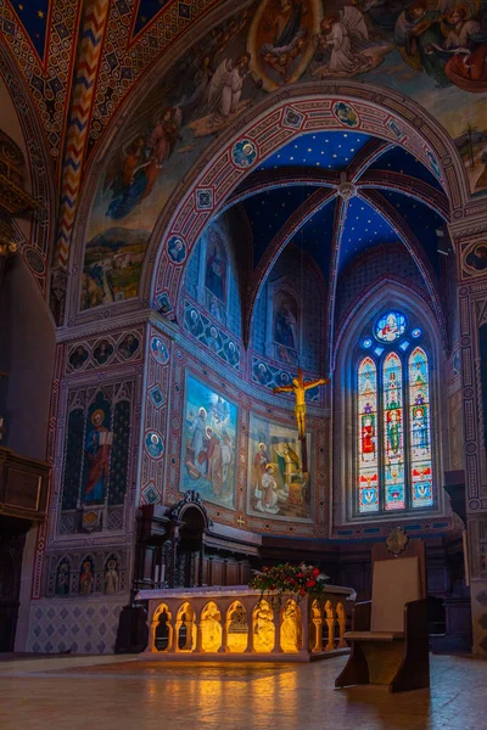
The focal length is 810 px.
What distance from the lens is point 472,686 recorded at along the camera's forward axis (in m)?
6.92

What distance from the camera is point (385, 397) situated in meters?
23.5

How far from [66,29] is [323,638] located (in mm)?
13524

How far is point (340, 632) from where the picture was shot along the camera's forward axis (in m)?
12.3

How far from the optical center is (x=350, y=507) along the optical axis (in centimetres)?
2292

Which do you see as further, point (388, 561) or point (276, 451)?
point (276, 451)

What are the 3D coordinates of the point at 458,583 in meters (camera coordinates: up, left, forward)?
(-4.91, -4.82, 18.30)

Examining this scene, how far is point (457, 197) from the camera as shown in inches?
591

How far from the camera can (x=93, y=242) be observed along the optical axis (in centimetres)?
1903

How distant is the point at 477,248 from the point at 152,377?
7.31 metres

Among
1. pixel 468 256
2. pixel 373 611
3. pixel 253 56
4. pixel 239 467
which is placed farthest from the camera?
pixel 239 467

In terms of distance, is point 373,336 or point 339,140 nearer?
point 339,140

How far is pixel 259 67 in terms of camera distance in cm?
1770

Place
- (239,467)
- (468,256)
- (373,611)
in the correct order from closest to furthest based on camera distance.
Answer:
(373,611)
(468,256)
(239,467)

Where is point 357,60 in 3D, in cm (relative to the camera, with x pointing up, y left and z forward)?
(623, -232, 1664)

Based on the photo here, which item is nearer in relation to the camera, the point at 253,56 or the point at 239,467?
the point at 253,56

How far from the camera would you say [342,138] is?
1970 cm

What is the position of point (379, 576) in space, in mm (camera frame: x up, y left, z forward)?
(-1955, -1256, 7543)

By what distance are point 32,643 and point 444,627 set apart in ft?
30.2

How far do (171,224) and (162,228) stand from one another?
0.70 feet

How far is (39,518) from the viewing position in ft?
55.5

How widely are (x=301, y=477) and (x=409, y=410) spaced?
11.7 feet

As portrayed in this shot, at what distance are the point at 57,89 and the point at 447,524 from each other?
14181mm
